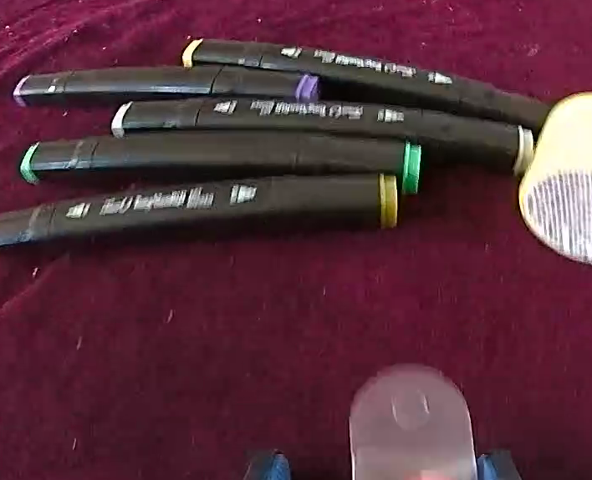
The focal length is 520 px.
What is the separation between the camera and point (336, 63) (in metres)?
0.18

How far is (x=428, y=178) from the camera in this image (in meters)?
0.16

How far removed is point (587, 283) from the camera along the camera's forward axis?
5.23 inches

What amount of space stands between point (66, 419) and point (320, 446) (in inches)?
2.98

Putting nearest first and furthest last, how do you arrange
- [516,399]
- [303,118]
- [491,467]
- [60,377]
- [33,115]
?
1. [491,467]
2. [516,399]
3. [60,377]
4. [303,118]
5. [33,115]

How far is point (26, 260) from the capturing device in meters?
0.17

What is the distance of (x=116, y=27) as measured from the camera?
0.24m

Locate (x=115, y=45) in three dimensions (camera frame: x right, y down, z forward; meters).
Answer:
(-0.091, -0.098, 0.233)

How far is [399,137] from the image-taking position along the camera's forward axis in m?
0.16

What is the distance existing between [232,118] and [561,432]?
0.14 metres

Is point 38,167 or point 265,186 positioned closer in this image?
point 265,186

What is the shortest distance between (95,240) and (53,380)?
4.5 centimetres

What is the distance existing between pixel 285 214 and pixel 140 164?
5.5cm

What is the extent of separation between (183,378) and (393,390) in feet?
0.19

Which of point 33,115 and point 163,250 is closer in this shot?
point 163,250

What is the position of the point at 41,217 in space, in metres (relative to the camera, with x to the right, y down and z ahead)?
(-0.086, -0.011, 0.160)

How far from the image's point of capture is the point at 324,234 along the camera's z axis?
6.05 inches

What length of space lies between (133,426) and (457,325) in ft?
0.31

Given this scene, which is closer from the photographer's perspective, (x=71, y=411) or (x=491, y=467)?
(x=491, y=467)

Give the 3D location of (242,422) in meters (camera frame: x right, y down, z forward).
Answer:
(-0.015, 0.046, 0.127)

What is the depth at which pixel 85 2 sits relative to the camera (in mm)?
271

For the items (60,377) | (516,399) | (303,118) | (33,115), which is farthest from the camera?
(33,115)

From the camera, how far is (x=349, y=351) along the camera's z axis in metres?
0.13
